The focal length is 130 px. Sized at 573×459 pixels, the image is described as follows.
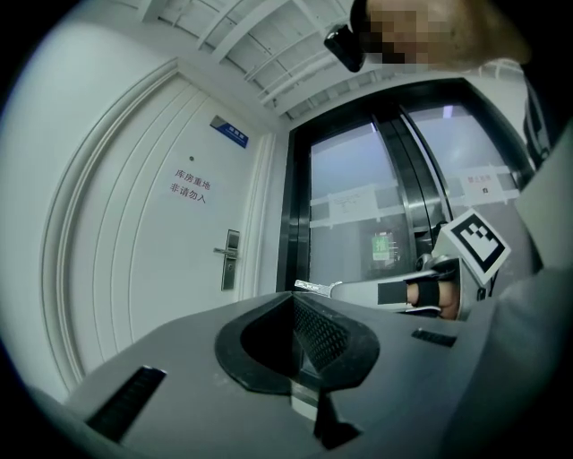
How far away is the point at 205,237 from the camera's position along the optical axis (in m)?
0.606

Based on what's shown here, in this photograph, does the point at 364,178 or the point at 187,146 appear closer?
the point at 187,146

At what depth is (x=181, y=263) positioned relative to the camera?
496mm

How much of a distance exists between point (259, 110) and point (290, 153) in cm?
50.6

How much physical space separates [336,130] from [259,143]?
2.479 ft

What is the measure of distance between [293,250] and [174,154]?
3.074 feet

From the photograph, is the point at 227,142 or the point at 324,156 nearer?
the point at 227,142

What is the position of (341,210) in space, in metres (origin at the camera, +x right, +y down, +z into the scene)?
(0.371, -0.126, 0.891)

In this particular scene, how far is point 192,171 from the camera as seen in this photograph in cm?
57.1

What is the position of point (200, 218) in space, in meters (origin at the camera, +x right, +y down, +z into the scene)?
(-0.428, -0.050, 0.598)

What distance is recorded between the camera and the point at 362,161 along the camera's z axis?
2.864ft

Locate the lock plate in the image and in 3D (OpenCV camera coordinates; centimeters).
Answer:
(231, 260), at (-30.8, 17.5, 69.7)

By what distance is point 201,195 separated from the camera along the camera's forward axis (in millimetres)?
609

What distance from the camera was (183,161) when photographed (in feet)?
1.747

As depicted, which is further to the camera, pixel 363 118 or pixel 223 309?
pixel 363 118

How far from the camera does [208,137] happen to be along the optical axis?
0.640m

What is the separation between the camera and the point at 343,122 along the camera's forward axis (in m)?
1.094

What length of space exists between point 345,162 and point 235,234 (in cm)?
97.4
